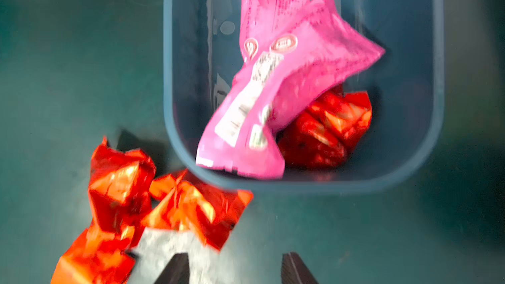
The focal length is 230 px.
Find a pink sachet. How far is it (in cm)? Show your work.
Position in the image: (318, 50)
Opposite edges: (222, 169), (344, 21)
Size in pixels = √((344 − 222)² + (169 − 21)²) = 192 px
True size ≈ 11.8 cm
Distance = focal length × true size / size in pixels = 230 × 11.8 / 192 = 14.1 cm
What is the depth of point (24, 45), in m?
0.226
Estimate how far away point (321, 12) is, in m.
0.146
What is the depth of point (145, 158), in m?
0.176
